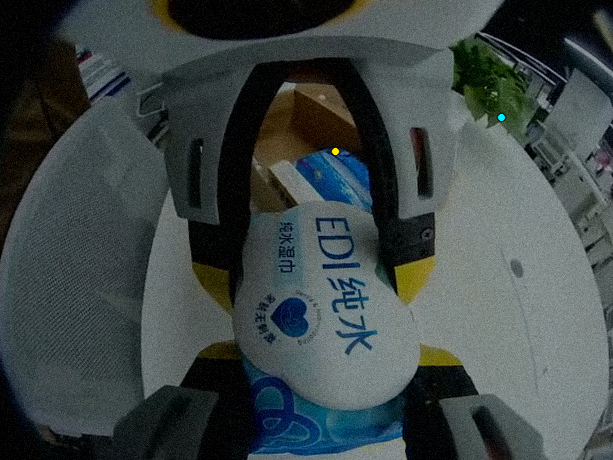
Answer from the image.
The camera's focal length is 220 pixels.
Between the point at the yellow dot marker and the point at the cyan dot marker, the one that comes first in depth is the point at the yellow dot marker.
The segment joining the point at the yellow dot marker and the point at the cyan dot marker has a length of 48.7 cm.
